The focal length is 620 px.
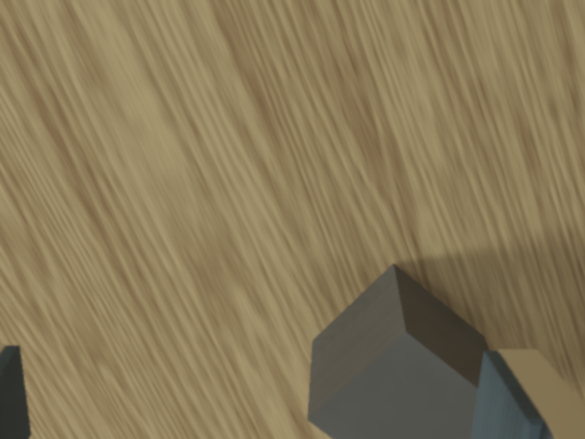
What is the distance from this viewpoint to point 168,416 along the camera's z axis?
22.0cm

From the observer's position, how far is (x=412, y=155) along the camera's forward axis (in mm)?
177

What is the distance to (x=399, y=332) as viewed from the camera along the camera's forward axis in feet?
0.52

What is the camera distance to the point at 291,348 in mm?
205

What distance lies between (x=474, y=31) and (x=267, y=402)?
13.4 centimetres

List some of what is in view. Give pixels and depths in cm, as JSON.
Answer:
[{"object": "block", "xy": [398, 382], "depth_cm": 16.2}]

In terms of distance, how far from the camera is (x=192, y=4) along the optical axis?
165 millimetres

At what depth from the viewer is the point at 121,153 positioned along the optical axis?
0.600ft

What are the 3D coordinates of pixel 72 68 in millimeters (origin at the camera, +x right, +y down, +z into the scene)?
(-63, -43, 174)

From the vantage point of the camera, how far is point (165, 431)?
0.22m

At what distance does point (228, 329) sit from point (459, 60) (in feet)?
0.36

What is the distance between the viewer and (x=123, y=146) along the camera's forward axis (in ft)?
0.60

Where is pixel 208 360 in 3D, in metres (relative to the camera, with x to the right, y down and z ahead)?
(-0.028, 0.047, 0.209)

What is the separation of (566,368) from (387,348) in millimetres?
75
